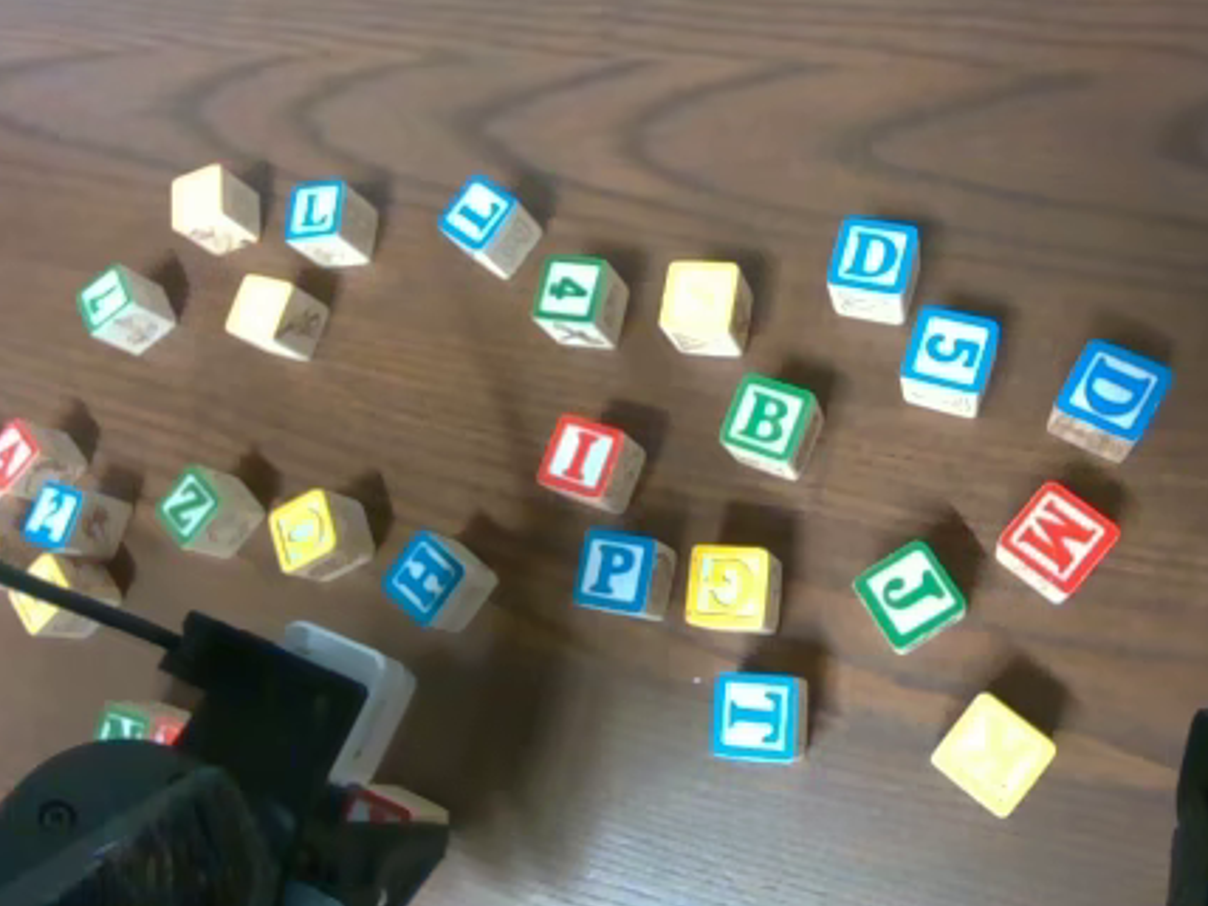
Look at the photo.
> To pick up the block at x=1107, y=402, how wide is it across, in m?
0.031 m.
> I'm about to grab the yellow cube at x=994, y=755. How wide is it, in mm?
29 mm.
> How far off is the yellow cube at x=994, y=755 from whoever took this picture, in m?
0.306 m.
